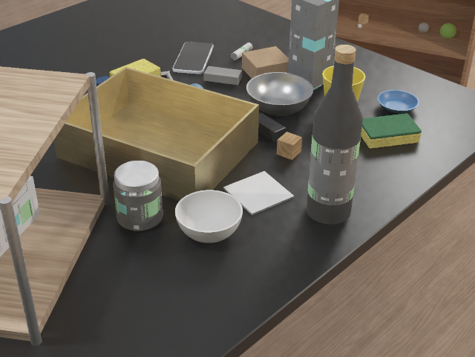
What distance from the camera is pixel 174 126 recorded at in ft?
4.803

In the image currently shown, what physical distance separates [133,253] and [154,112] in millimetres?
425

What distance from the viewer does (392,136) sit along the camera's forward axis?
55.37 inches

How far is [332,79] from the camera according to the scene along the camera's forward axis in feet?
3.635

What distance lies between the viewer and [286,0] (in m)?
3.871

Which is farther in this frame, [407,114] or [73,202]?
[407,114]

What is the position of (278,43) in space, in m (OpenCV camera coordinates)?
(0.099, -0.325, 1.778)

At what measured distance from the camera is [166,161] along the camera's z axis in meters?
1.239

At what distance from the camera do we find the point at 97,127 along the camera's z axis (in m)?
1.173

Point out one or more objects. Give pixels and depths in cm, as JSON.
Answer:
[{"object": "bin", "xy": [163, 130], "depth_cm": 145.3}]

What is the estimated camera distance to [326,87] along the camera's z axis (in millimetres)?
1477

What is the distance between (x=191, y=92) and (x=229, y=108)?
87 mm

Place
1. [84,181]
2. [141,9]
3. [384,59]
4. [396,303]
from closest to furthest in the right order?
[84,181]
[384,59]
[141,9]
[396,303]

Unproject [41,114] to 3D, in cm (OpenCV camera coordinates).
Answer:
(-27.3, -9.0, 103.0)

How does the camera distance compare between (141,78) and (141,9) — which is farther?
(141,9)

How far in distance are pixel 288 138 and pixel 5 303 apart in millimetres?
590

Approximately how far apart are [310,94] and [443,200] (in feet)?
3.870

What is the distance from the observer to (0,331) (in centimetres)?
101.7
